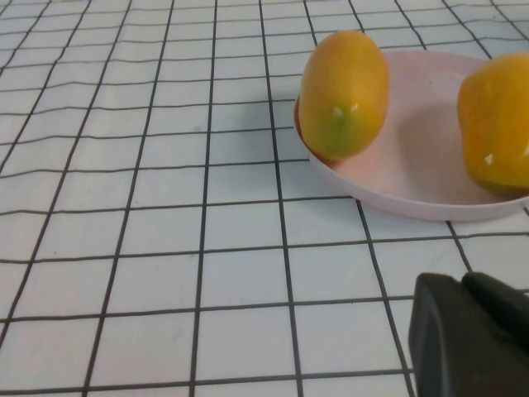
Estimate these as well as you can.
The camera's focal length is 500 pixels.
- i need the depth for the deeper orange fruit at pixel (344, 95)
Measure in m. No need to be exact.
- Somewhere near 0.29 m.
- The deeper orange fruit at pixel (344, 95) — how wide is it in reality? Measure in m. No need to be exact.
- I'd estimate 0.05 m.
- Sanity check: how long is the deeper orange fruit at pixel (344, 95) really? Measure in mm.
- Roughly 86 mm at its longest.
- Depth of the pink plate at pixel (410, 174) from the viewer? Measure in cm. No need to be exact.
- Looks like 32 cm.
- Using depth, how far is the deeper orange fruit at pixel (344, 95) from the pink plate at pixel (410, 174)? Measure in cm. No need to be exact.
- Roughly 7 cm.
